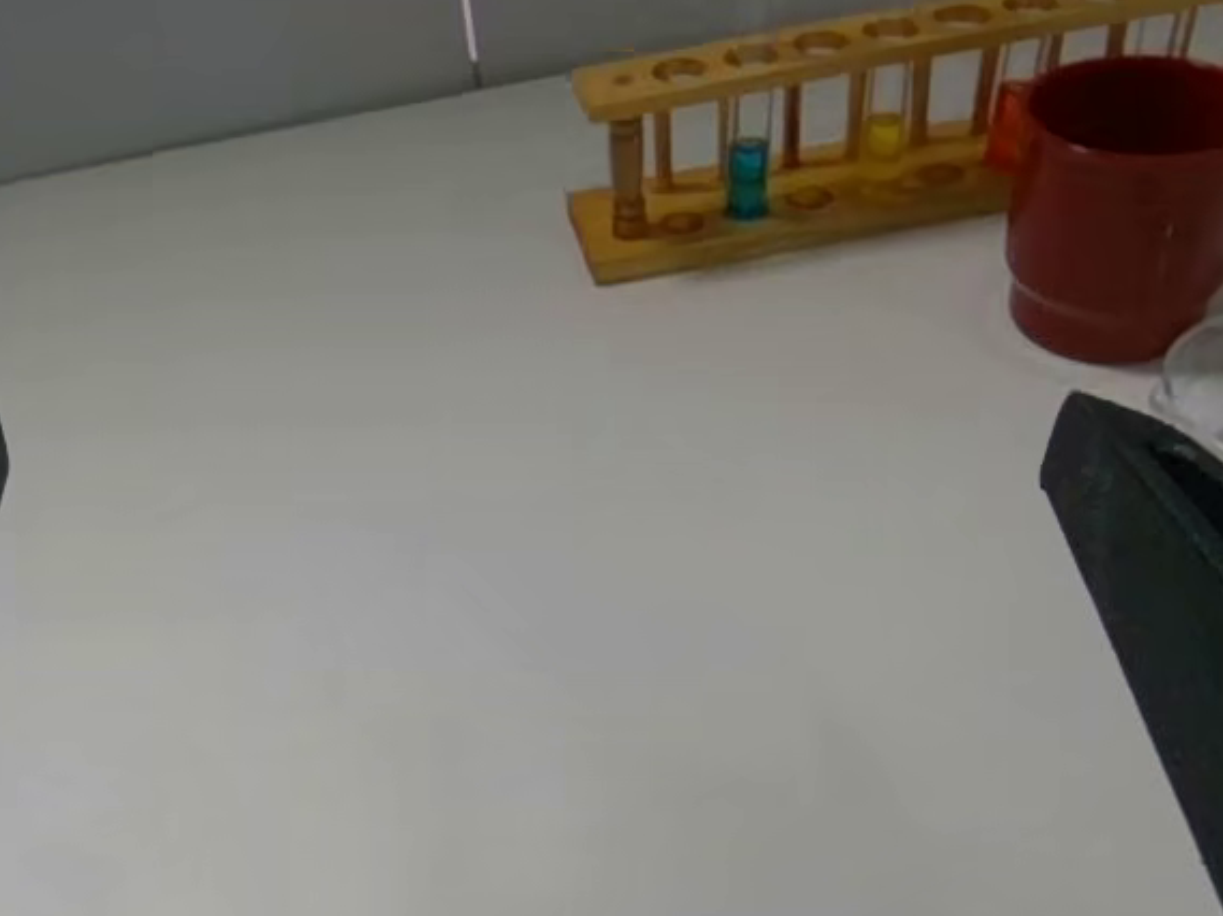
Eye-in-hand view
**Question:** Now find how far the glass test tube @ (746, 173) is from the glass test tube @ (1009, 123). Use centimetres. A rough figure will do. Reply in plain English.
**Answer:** Close to 12 cm.

